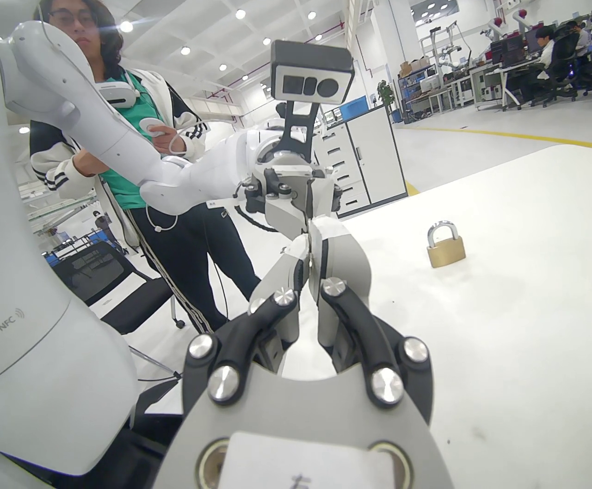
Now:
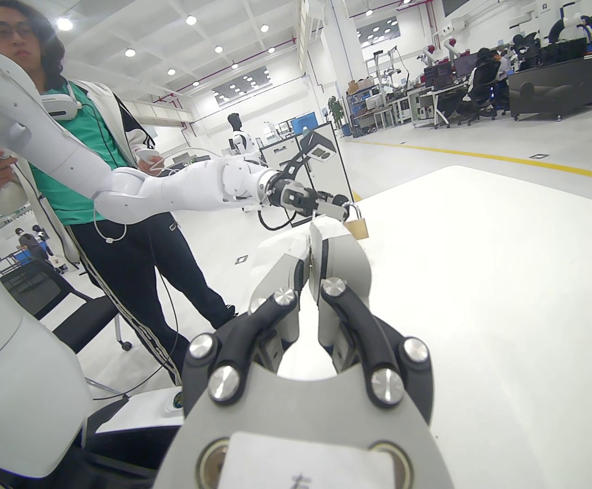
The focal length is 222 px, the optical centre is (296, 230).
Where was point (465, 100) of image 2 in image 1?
[540, 78]
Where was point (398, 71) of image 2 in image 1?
[459, 48]
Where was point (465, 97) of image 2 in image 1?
[541, 74]
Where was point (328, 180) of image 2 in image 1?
[379, 169]
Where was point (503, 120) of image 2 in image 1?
[585, 101]
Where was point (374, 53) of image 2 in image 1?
[431, 31]
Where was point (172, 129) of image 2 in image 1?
[224, 123]
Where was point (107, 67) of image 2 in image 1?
[163, 67]
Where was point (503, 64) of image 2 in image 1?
[583, 37]
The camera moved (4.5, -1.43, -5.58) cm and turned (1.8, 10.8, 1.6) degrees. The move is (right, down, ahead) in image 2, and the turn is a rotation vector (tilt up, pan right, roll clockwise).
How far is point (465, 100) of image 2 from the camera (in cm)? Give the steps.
Match in image 1: (540, 78)
Lens distortion: too large to triangulate
Depth by eye: about 413.9 cm
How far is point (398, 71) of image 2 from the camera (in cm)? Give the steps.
Match in image 1: (459, 48)
Lens distortion: too large to triangulate
Depth by eye: about 554.5 cm
